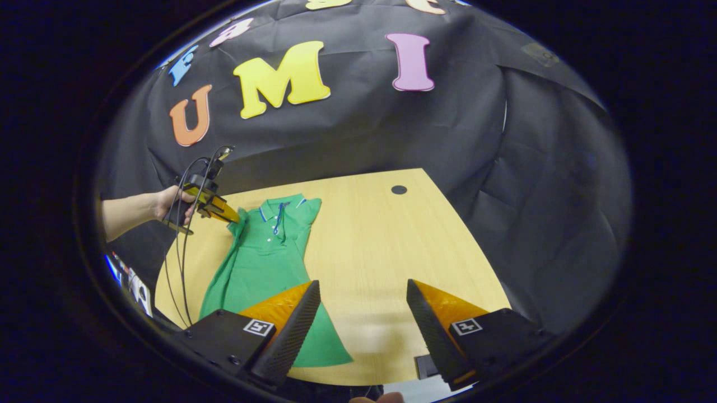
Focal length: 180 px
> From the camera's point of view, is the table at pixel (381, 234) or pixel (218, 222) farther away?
When pixel (218, 222) and the table at pixel (381, 234) are compared by camera distance, the farther is pixel (218, 222).
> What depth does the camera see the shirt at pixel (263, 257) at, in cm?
The camera sees the shirt at pixel (263, 257) at a depth of 40.4 cm.
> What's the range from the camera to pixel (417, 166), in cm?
The camera is separated from pixel (417, 166) by 69.9 cm.
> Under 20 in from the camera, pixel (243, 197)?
no
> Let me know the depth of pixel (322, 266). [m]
From the viewpoint of this photo, pixel (322, 266) is 0.385 m away.
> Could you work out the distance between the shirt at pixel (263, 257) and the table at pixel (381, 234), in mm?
Straight-line distance, the shirt at pixel (263, 257) to the table at pixel (381, 234): 317 mm.
